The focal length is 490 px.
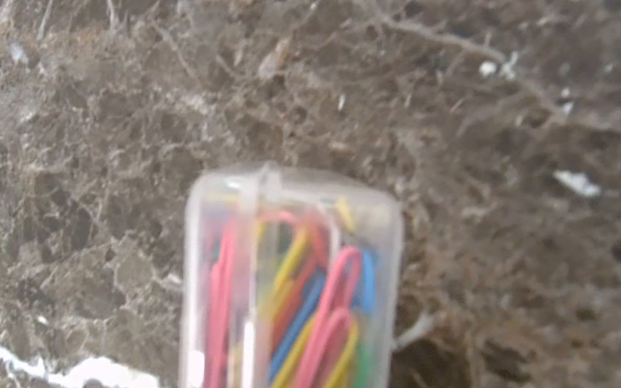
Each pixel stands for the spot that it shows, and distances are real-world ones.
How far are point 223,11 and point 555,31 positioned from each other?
0.087 m

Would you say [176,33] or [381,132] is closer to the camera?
[381,132]

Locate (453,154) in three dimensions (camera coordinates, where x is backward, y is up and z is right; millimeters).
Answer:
(-108, 8, 30)

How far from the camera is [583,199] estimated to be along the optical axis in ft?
0.316

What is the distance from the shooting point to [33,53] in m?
0.187

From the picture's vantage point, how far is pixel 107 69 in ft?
0.539

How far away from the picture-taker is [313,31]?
0.129m

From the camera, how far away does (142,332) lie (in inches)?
5.50

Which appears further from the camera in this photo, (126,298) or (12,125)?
(12,125)

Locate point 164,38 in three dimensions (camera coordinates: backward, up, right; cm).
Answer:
(-15.4, 4.7, -4.8)

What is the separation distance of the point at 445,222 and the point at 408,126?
0.022 metres

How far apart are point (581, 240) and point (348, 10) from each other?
2.83 inches

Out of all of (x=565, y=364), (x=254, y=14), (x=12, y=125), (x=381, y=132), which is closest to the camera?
(x=565, y=364)

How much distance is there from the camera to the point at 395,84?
116 mm

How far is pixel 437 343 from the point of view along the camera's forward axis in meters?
0.103

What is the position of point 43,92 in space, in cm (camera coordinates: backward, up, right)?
(-18.0, 3.7, -10.4)

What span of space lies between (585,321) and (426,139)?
45 millimetres

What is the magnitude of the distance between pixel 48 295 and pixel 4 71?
9.6 centimetres

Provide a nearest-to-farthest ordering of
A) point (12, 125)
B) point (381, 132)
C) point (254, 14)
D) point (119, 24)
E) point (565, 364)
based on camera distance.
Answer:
1. point (565, 364)
2. point (381, 132)
3. point (254, 14)
4. point (119, 24)
5. point (12, 125)

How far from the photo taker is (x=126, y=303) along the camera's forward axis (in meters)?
0.144

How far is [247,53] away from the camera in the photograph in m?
0.137

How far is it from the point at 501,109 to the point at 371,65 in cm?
3.1

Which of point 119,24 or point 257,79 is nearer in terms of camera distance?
point 257,79
